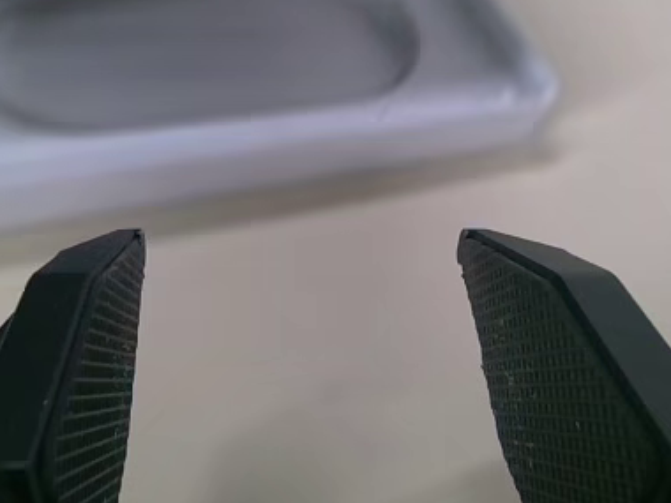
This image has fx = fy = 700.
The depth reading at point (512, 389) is 9.0 centimetres.
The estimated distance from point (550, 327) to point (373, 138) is 11.0 centimetres.
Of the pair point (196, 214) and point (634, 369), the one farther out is point (196, 214).
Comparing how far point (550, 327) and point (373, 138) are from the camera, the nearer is point (550, 327).
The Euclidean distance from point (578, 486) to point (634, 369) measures 1.4 centimetres.
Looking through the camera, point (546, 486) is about 8.1 centimetres away.
